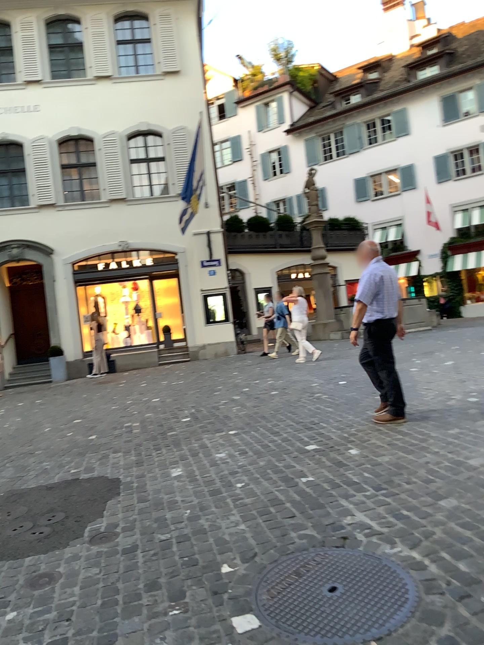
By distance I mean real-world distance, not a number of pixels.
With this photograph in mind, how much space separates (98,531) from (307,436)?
6.87ft

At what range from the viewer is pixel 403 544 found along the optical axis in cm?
264

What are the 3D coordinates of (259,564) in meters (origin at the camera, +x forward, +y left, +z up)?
(2.60, -0.09, -1.21)

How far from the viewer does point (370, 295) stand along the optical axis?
15.3ft

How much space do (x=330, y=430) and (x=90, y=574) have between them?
8.48 ft

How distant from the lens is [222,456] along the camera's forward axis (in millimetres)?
4402

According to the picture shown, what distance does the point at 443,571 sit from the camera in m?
2.37

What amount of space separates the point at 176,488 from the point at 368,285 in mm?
2337

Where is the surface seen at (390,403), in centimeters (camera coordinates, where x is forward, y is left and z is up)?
(469, -131, -77)

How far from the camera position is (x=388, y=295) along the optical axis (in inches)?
184

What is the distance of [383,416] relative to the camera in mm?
4730

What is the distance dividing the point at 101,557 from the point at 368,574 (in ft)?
4.62

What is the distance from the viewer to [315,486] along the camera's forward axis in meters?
3.51

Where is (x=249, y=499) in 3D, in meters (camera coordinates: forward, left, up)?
(3.42, -0.06, -1.17)

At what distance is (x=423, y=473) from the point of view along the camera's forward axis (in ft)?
11.4

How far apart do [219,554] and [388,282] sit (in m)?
2.82

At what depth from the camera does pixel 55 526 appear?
132 inches
